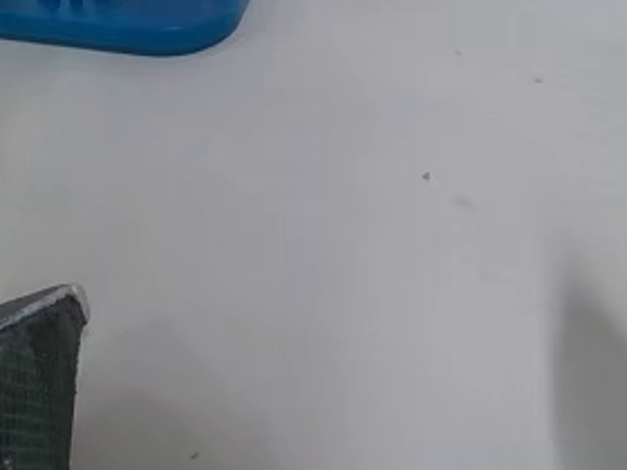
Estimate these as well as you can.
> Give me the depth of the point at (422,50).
17.6 centimeters
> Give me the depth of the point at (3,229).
13.3 centimeters
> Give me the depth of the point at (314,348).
11.9 centimeters
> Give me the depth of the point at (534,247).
13.8 centimeters
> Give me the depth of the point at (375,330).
12.2 centimeters
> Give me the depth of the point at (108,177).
14.2 centimeters
